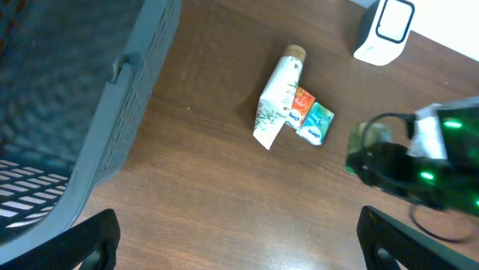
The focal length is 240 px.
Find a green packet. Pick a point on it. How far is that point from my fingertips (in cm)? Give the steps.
Where the fingertips would meet: at (238, 221), depth ≈ 9.5 cm
Green packet: at (313, 130), depth ≈ 48.9 cm
Ahead = object depth − fingertip depth = 48.9 − 9.5 = 39.4 cm
Right of the fingertips ≈ 14.7 cm
Down from the fingertips ≈ -4.5 cm
Straight-line distance = √(ahead² + right² + down²) = √(39.4² + 14.7² + (-4.5)²) = 42.3 cm
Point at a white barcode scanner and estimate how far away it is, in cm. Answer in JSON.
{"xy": [385, 26], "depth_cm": 51.3}
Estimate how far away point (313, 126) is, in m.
0.490
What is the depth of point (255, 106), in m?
0.502
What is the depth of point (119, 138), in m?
0.305
